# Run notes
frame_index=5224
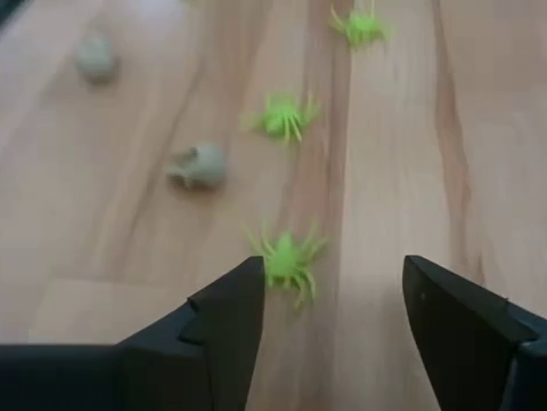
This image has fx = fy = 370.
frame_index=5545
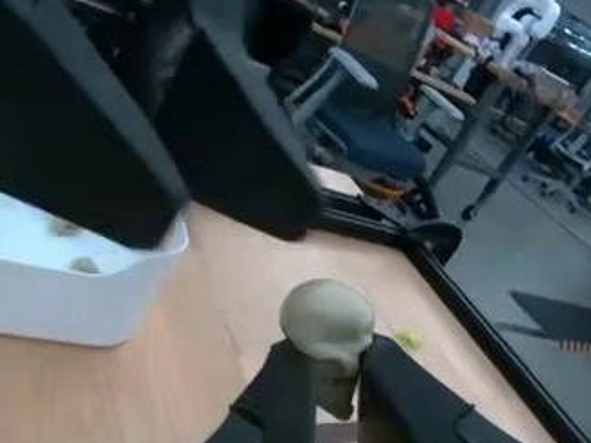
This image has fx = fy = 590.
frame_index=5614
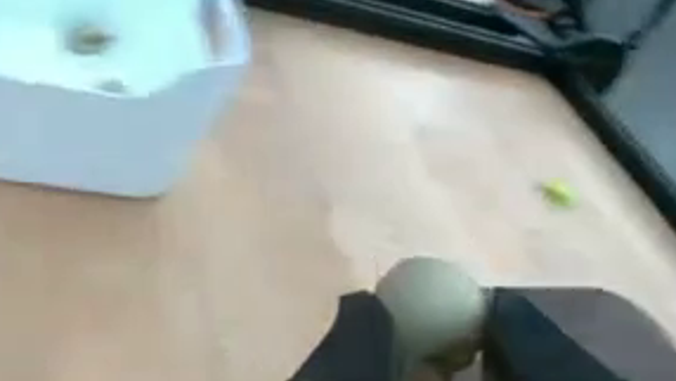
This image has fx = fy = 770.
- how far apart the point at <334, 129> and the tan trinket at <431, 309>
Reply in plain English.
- The 3D distance between the point at <334, 129> and the tan trinket at <431, 309> comes to 37.6 centimeters.
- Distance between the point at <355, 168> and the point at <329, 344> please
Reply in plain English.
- The actual distance between the point at <355, 168> and the point at <329, 344> is close to 36.0 centimeters.
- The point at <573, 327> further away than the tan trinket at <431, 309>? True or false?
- True.
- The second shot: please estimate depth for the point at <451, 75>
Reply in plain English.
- The estimated depth of the point at <451, 75> from the camera is 372.7 centimeters.
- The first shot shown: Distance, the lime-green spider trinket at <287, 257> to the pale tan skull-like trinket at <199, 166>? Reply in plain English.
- The lime-green spider trinket at <287, 257> and the pale tan skull-like trinket at <199, 166> are 4.4 centimeters apart.
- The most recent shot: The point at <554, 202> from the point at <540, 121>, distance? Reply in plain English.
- The actual distance between the point at <554, 202> and the point at <540, 121> is close to 10.9 centimeters.
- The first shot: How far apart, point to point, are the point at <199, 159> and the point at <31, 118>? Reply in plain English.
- Measured in 3D, the distance from the point at <199, 159> to the point at <31, 118> is 9.2 centimeters.
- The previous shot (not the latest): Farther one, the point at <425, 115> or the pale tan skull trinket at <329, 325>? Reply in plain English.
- Of the point at <425, 115> and the pale tan skull trinket at <329, 325>, the one with the larger depth is the point at <425, 115>.
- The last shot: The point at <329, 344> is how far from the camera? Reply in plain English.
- The camera sees the point at <329, 344> at a depth of 8.6 centimeters.
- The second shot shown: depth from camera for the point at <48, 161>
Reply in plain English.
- The camera is separated from the point at <48, 161> by 8.8 centimeters.
